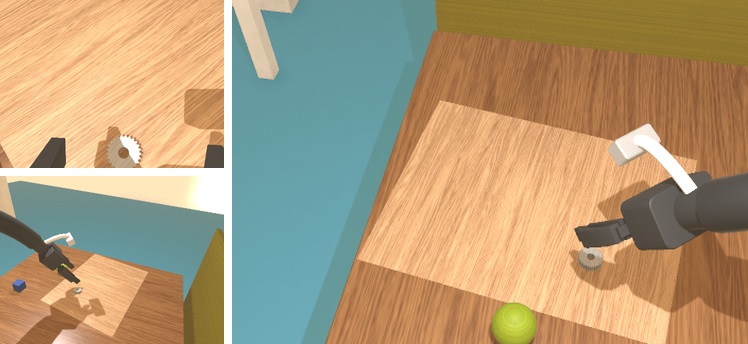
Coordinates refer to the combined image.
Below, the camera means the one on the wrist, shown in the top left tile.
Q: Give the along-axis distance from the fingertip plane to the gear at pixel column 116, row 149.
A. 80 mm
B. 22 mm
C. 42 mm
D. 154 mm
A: A
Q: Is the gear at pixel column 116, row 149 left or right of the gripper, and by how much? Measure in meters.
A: Left by 0.014 m
